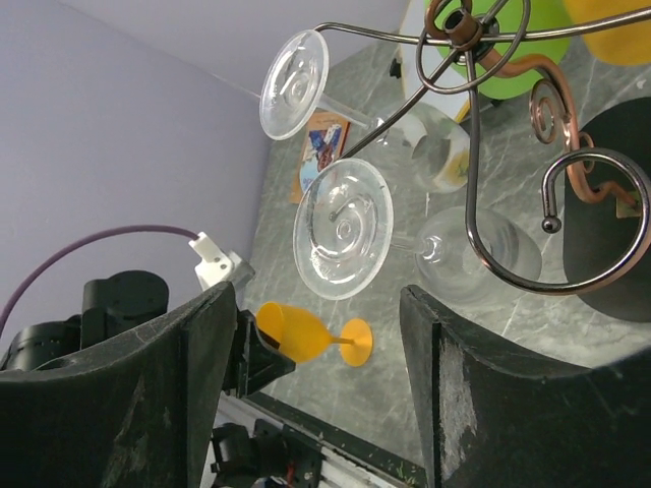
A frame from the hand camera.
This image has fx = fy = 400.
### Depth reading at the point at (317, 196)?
21.4 cm.

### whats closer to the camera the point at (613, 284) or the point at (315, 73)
The point at (315, 73).

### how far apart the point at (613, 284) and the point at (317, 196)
32.2 cm.

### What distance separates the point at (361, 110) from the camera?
75.6 cm.

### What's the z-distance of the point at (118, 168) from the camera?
81.3 cm.

